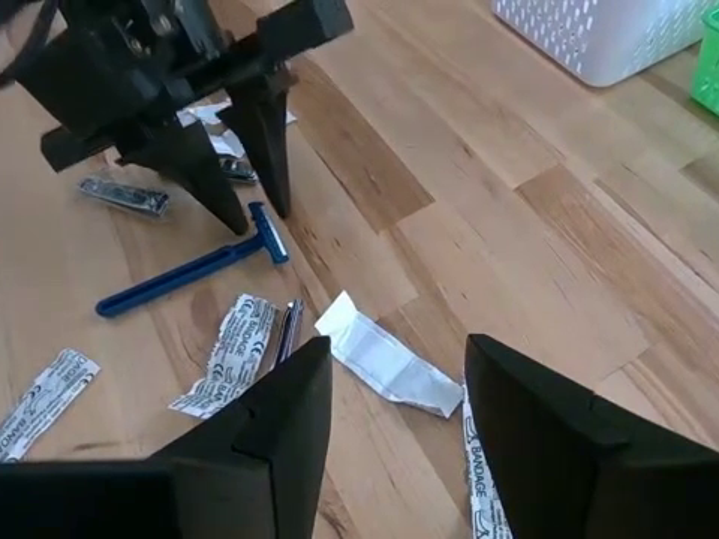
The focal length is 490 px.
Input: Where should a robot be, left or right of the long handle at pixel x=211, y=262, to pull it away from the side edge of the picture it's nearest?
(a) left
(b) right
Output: b
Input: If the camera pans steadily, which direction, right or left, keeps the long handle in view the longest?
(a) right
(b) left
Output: b
